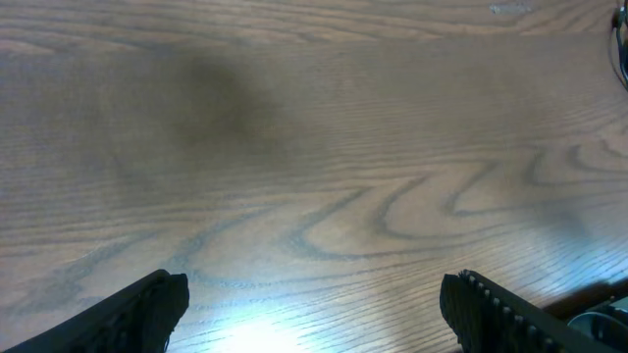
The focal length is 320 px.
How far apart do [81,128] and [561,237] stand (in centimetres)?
57.6

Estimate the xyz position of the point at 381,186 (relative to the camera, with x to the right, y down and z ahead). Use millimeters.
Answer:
(73, 11, 363)

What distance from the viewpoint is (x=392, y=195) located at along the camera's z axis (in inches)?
14.37

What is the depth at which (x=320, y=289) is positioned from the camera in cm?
32.3

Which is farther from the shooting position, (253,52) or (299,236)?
(253,52)

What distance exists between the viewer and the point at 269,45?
35.6 centimetres

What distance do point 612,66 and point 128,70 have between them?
0.713 meters

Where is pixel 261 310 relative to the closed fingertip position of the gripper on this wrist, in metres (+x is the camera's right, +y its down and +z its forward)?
(-0.052, 0.094, 0.208)

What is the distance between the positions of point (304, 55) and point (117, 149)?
21.8 cm

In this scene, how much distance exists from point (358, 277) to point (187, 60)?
288 millimetres

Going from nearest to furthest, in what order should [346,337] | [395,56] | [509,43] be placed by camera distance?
[346,337] < [395,56] < [509,43]

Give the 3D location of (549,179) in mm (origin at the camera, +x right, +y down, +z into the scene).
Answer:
(323, 4, 439)

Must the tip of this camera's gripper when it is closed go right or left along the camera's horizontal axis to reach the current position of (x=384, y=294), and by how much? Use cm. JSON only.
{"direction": "right", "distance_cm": 7.3}

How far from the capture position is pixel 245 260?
1.009ft

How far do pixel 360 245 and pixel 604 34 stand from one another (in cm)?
57.2

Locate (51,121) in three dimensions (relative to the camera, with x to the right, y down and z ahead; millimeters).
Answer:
(-238, -50, 283)

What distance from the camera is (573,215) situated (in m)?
0.439

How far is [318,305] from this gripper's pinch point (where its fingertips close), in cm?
24.3

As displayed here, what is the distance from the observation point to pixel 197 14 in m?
0.340

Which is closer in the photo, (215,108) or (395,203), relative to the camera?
(215,108)

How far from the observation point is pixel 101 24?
0.310 meters

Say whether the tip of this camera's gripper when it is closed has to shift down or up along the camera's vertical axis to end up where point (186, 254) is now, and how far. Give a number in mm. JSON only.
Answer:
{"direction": "down", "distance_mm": 38}

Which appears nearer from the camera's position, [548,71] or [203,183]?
[203,183]

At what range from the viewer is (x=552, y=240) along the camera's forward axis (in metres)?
0.421

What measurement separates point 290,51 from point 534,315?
0.350m

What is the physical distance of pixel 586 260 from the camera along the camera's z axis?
1.413ft

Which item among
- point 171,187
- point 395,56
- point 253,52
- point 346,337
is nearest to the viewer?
point 171,187
